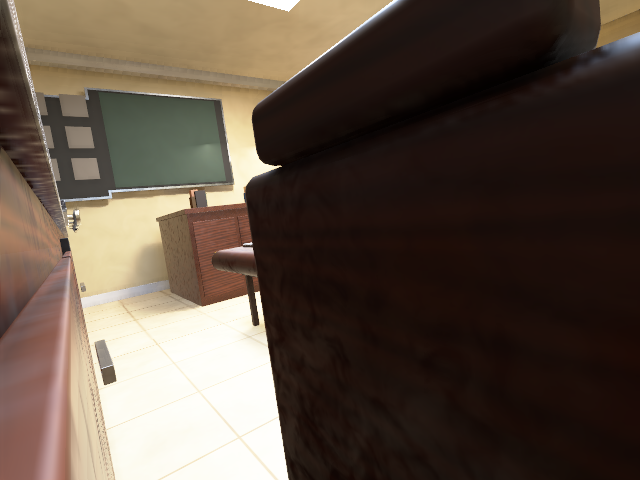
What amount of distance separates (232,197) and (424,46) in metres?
5.518

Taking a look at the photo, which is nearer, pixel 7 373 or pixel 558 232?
pixel 7 373

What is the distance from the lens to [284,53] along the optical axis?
490.3cm

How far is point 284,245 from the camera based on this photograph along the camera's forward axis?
0.314 m

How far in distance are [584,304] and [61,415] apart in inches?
6.42

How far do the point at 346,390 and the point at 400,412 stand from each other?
0.183ft

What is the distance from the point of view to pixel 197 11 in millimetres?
3684

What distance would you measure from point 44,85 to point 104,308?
276.2 centimetres

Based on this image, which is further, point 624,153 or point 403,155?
point 403,155

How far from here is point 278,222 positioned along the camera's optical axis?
1.036ft

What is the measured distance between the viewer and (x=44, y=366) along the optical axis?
0.155ft

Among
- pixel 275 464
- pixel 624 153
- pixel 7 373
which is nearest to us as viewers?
pixel 7 373

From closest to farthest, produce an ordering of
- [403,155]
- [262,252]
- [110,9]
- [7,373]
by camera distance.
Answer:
[7,373] < [403,155] < [262,252] < [110,9]

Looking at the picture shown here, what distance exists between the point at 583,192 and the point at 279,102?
217 millimetres

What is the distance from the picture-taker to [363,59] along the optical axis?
0.197 meters

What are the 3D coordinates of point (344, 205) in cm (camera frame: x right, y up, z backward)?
(1.7, 2.4, -23.8)

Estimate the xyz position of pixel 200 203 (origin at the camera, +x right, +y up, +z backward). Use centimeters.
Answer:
(-141.0, 43.1, -403.9)

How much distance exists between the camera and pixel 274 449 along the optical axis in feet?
3.905

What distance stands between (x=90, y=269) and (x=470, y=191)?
5.146 meters

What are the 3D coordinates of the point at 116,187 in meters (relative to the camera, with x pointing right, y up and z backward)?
(-2.612, 0.674, -4.393)

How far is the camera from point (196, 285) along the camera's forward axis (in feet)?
11.551

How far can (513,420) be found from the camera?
164 mm

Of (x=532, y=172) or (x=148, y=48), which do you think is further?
(x=148, y=48)
